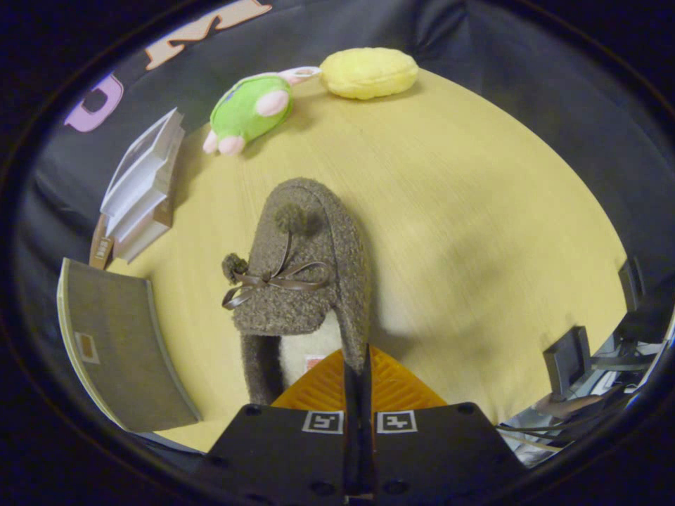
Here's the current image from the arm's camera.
Of the spot at column 393, row 257 and the spot at column 373, row 110, the shallower in depth is the spot at column 393, row 257.
Of the spot at column 254, row 131 and the spot at column 474, row 187, the one in front from the camera's view is the spot at column 474, row 187.
Of the spot at column 303, row 98 and the spot at column 459, row 256, the lower depth value goes to the spot at column 459, row 256.
The spot at column 320, row 381 has a depth from the camera of 9.9 cm.
A straight line from the spot at column 393, row 257 to the spot at column 320, row 381 would be 14.9 cm long.
Going straight from the spot at column 459, row 256 to the spot at column 373, row 110 covers 29.5 cm.
Straight-line distance, the spot at column 474, row 187 to the spot at column 254, row 131: 32.2 cm.
